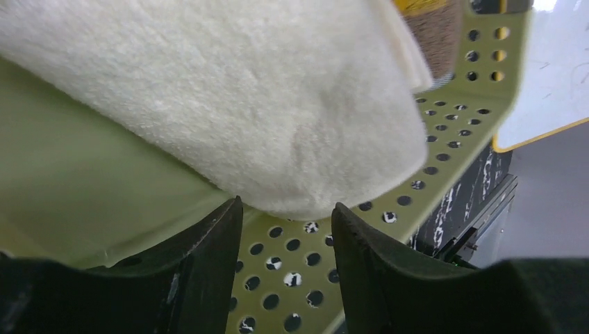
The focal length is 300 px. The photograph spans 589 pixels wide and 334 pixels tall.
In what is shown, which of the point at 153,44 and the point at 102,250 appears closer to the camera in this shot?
the point at 153,44

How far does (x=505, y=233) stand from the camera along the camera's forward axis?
689mm

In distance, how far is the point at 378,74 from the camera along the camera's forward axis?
0.125 meters

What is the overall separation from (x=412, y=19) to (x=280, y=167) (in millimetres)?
108

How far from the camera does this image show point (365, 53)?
4.67 inches

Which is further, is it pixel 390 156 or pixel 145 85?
pixel 390 156

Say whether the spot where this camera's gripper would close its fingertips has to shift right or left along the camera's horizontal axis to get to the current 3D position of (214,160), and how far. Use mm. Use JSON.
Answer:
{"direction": "left", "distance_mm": 30}

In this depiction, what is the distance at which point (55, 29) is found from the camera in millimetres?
74

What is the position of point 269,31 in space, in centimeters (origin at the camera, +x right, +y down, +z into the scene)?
(-0.6, -4.6, 9.9)

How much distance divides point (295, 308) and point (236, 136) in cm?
8.2

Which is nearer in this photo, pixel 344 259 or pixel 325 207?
pixel 344 259

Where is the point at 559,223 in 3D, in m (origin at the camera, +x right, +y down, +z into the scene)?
(0.541, 0.108, 0.593)

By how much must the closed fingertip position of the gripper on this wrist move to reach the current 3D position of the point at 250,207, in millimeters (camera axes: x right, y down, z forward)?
(-21, 4, 32)

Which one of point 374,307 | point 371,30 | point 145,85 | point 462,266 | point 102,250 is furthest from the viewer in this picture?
point 462,266

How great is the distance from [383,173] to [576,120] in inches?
16.46

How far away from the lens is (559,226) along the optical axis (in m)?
0.595

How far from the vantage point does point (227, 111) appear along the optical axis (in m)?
0.113

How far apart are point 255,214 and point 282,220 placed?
0.018m

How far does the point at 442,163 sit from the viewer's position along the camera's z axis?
182 mm

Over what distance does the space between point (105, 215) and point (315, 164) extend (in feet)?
0.328

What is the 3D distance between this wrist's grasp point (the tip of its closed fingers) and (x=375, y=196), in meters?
0.048

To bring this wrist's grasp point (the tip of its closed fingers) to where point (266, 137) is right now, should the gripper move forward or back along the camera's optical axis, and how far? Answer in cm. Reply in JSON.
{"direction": "back", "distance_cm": 2.0}

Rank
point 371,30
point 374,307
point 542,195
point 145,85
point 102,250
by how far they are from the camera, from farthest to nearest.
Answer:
1. point 542,195
2. point 102,250
3. point 371,30
4. point 145,85
5. point 374,307

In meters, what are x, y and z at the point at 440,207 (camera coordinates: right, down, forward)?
(0.205, 0.051, 0.405)

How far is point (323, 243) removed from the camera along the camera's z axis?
0.160 meters

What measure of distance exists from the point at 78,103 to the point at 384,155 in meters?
0.134

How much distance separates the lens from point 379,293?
0.065m
